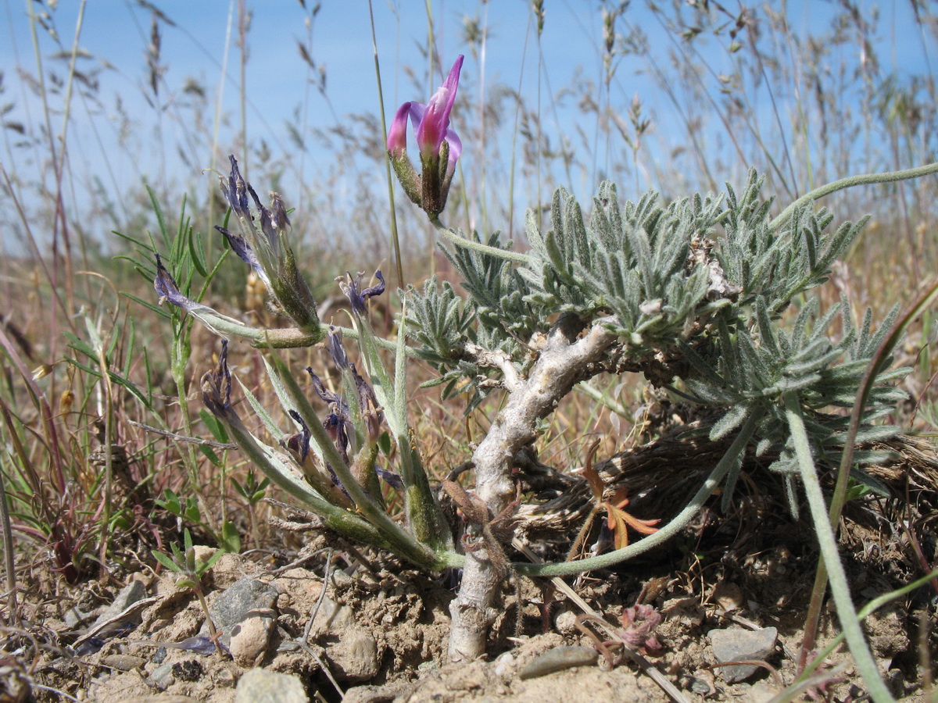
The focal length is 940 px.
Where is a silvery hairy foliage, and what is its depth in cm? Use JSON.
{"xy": [674, 311], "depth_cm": 14.0}
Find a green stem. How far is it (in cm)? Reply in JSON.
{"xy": [660, 533], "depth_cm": 14.6}
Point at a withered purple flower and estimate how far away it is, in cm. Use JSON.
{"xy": [267, 248], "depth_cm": 15.6}
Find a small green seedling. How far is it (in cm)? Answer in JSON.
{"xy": [191, 575], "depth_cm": 15.9}
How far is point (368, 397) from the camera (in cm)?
15.2
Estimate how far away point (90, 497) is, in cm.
18.6
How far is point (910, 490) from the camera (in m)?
0.171
